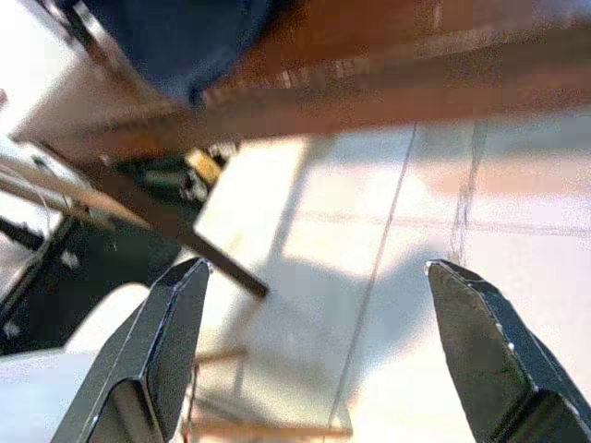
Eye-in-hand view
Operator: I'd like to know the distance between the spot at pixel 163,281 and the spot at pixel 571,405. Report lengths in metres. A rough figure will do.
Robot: 0.09 m.
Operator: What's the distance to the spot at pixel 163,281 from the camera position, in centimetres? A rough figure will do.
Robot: 9 cm.
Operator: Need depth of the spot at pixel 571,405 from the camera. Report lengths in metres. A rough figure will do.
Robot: 0.06 m.
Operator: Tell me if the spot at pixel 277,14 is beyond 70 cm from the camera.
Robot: No.
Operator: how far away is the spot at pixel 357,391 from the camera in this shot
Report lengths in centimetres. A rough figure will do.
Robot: 81 cm.
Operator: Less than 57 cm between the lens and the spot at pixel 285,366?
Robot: No.
